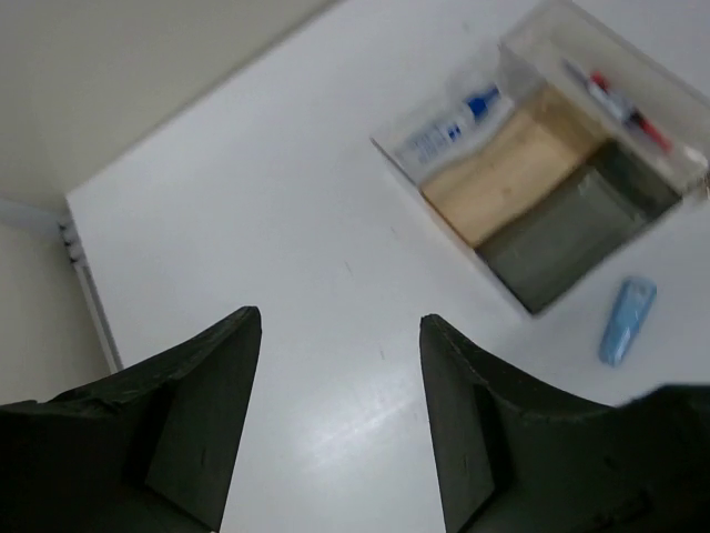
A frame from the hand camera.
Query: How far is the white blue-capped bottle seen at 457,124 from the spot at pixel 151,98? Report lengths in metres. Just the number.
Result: 0.397
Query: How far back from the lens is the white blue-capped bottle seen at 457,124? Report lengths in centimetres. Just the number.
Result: 46.2
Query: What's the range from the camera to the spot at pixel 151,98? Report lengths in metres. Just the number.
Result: 0.567
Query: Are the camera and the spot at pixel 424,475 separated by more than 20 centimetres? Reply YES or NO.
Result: YES.
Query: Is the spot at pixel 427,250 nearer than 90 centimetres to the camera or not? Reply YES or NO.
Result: YES.
